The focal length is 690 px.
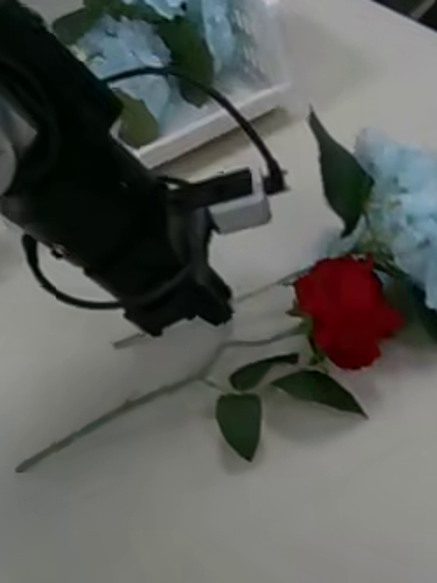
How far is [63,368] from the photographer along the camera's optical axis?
0.60 m

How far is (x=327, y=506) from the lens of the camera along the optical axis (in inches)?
17.01

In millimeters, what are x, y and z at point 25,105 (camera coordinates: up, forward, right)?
(106, 394, -110)

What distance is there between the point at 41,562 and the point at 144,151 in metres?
0.43

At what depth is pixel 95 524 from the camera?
480 millimetres

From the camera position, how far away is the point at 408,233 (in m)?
0.49

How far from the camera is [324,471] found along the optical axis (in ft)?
1.48

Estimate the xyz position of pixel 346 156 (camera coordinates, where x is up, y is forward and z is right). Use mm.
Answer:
(104, 525, 99)

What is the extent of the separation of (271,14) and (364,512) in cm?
52.0

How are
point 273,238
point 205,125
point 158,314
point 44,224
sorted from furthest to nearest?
point 205,125, point 273,238, point 158,314, point 44,224

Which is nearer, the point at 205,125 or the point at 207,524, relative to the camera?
the point at 207,524

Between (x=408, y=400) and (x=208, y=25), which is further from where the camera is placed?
(x=208, y=25)

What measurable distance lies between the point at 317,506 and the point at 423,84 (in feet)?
1.60

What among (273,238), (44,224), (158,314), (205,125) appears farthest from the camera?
(205,125)

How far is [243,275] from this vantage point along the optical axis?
23.92 inches

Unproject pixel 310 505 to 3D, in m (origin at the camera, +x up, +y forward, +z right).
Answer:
(-0.136, 0.437, 0.059)

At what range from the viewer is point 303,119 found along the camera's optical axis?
0.75 meters

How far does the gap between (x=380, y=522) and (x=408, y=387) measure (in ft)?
0.33

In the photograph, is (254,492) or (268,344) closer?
(254,492)

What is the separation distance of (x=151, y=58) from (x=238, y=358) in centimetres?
40.2

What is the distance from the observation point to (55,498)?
1.665ft

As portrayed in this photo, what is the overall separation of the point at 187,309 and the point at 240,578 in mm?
184

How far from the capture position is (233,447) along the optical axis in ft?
1.51
